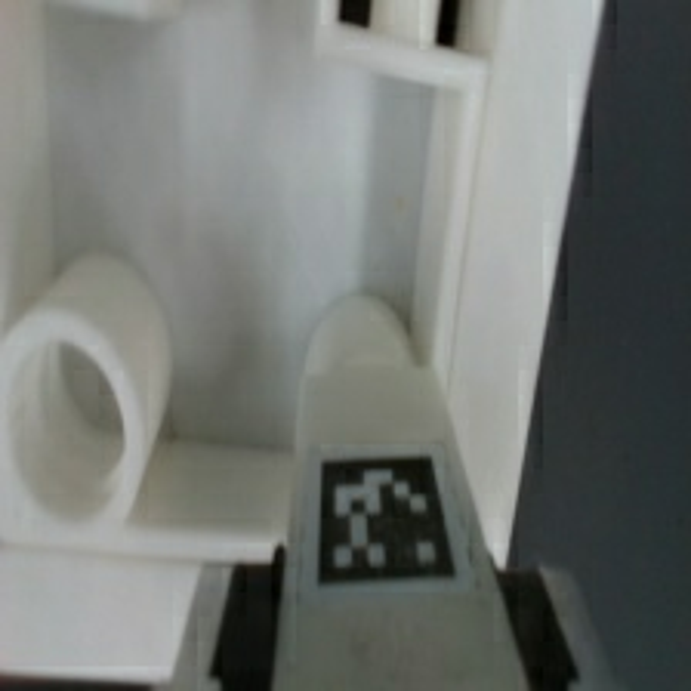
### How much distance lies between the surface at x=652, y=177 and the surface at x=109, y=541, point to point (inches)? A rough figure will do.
6 inches.

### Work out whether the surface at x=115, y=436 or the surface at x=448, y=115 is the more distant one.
The surface at x=115, y=436.

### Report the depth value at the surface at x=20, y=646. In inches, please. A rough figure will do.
5 inches.

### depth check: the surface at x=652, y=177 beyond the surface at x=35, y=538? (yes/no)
Yes.

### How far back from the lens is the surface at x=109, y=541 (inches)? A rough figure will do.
5 inches.

